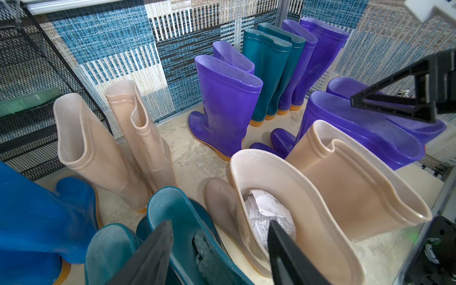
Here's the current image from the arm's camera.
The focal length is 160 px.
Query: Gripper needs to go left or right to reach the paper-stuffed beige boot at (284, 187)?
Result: The answer is right.
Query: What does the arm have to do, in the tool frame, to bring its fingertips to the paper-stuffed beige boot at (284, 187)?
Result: It's 8.8 cm right, 6.8 cm down and 10.4 cm forward.
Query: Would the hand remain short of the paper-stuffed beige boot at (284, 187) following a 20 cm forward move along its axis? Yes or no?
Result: No.
